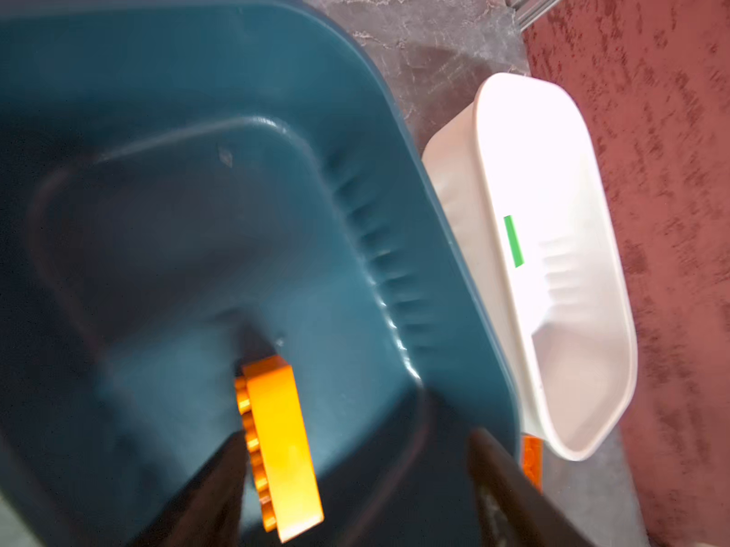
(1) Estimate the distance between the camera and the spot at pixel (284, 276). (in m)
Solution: The spot at pixel (284, 276) sits 0.170 m from the camera.
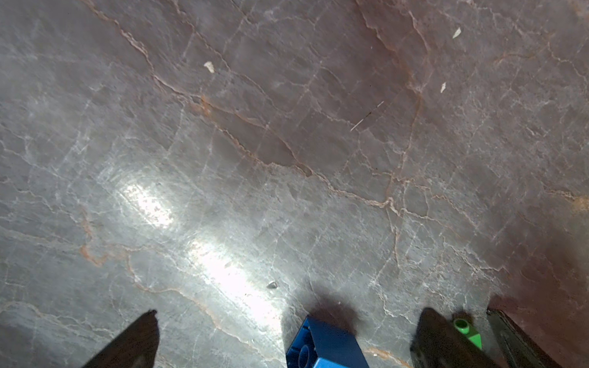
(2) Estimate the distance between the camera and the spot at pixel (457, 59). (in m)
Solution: The spot at pixel (457, 59) sits 0.158 m from the camera.
